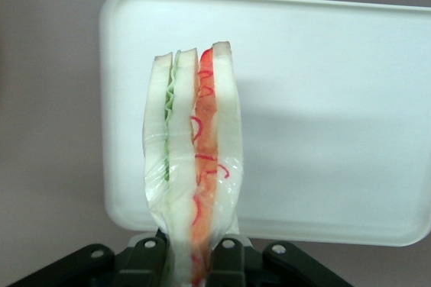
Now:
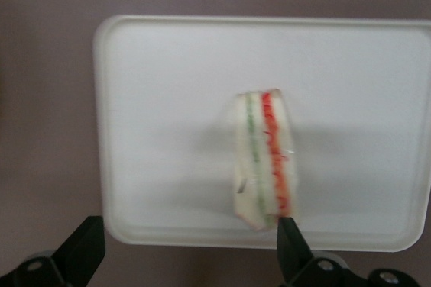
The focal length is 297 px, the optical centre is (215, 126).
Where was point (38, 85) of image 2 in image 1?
[41, 59]
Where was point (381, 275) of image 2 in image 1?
on the gripper
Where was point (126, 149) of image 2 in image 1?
[132, 130]
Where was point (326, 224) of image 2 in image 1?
[334, 216]
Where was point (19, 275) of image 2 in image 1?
on the gripper
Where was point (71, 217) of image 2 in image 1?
[72, 199]
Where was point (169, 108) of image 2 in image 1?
hidden
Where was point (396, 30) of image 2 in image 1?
[421, 18]
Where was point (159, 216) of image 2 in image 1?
hidden
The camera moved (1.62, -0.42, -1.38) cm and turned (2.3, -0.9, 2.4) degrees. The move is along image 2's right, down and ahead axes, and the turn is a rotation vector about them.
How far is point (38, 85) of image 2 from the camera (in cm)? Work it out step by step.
Same point in image 1: (41, 59)
Lens distortion: small
With the camera's turn undone = (41, 59) rotated by (-2.3, 0.9, -2.4) degrees = (46, 79)
Parallax in x = 46 - 38 = 8 px, too small to triangulate
Depth ≈ 32.8 cm
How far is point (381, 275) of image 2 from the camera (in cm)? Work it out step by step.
Same point in image 1: it moves with the camera, so can't triangulate
Depth ≈ 9.7 cm
